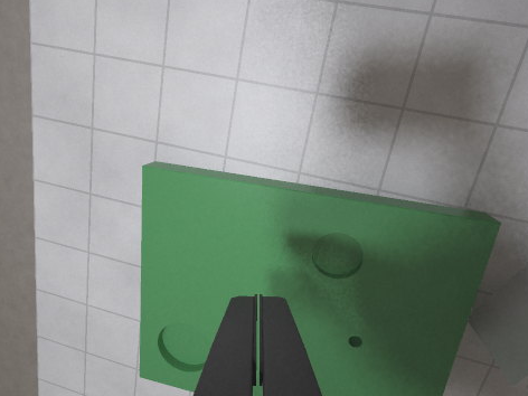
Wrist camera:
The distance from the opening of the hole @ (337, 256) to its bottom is 0.004 meters.
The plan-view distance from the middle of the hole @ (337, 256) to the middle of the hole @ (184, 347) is 0.104 meters.
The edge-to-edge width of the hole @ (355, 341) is 0.007 meters.
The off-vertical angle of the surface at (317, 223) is 90 deg.
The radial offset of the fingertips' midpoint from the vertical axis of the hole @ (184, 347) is 0.094 meters.
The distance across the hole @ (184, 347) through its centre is 0.033 meters.
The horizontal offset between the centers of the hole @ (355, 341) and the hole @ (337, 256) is 0.047 meters.
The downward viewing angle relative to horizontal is 70 deg.
